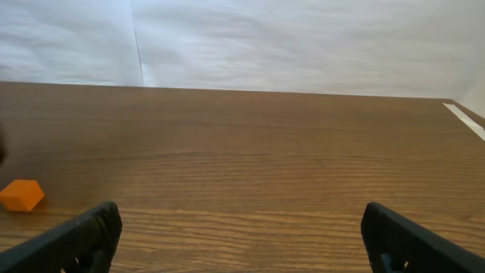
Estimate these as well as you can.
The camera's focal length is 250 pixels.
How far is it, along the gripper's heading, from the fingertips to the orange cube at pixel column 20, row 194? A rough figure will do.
12 centimetres

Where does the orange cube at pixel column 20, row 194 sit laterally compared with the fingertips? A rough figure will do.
left 26 centimetres

